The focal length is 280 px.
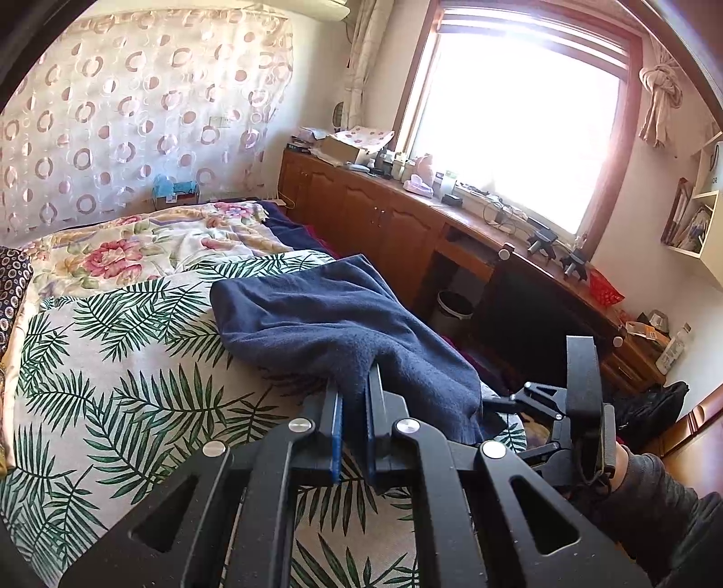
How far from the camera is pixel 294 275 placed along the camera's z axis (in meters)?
0.355

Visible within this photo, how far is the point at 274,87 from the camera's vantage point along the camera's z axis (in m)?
1.492

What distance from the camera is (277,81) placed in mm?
1469

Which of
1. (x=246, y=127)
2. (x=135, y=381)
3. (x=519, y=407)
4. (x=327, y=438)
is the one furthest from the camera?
(x=246, y=127)

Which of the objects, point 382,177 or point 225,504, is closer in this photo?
point 225,504

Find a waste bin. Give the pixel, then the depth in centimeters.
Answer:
[455, 308], 151.0 centimeters

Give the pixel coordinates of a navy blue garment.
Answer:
(325, 324)

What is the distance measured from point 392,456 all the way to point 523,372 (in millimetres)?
866

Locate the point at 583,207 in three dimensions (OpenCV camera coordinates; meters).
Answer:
(1.241, -0.525, 1.062)

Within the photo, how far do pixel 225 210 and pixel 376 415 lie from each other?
1348 mm

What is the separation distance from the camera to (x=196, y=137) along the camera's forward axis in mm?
1397

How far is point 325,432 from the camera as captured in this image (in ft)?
0.253

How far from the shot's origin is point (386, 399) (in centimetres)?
9.7

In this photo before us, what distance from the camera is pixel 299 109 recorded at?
5.740 feet

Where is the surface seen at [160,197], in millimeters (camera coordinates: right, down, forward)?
(-1219, -672, 1348)

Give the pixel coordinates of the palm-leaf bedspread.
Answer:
[114,361]

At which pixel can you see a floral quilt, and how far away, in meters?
(150, 243), 0.824 meters

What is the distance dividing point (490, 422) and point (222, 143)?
6.808 ft

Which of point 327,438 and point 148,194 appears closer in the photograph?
point 327,438

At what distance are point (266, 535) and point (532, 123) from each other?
1836mm

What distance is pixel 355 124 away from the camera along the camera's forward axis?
176.6 cm

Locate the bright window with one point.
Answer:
(519, 123)

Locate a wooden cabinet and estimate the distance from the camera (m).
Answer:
(385, 216), 1.434 m
